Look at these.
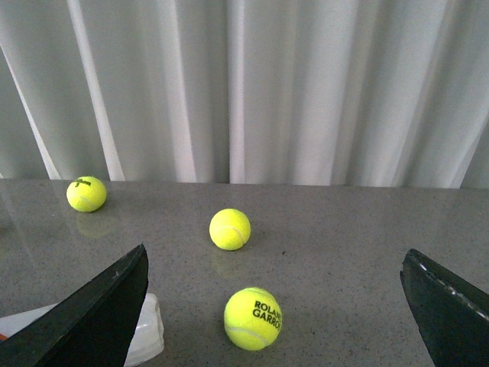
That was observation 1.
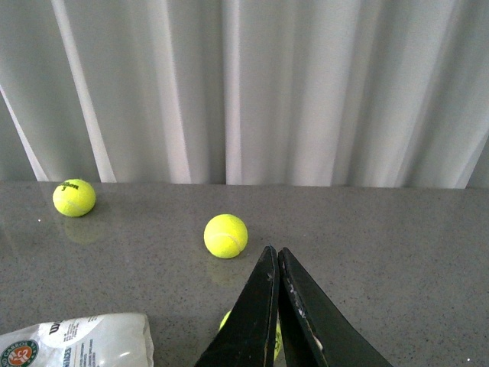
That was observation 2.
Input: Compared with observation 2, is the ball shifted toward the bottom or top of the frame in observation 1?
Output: bottom
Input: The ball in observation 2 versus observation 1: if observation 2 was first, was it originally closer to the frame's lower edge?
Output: no
